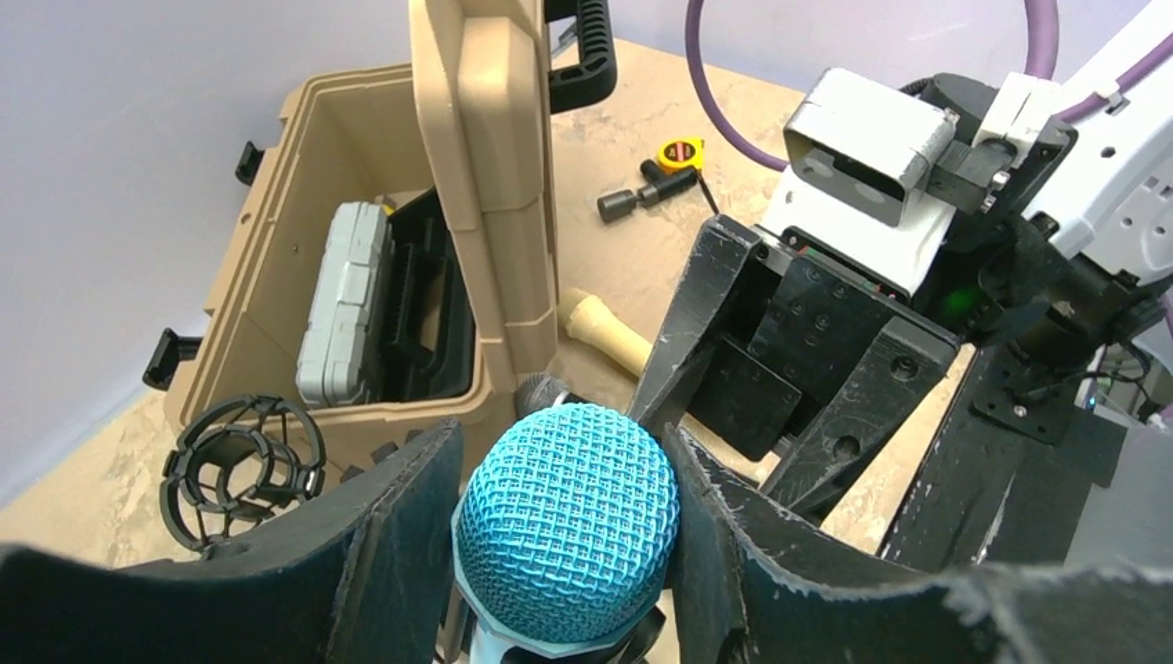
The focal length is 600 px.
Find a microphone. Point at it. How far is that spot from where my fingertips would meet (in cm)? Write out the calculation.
Where the fingertips would meet: at (563, 435), depth: about 14.8 cm
Microphone: at (567, 511), depth: about 10.8 cm
Forward = object depth - fingertip depth = 10.8 - 14.8 = -4.0 cm
Right of the fingertips: about 0.3 cm
Down from the fingertips: about 0.7 cm
Total distance = sqrt(forward^2 + right^2 + down^2) = sqrt((-4.0)^2 + 0.3^2 + 0.7^2) = 4.1 cm
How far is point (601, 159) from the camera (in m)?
0.79
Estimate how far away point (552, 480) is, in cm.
11.0
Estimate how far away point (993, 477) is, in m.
0.49
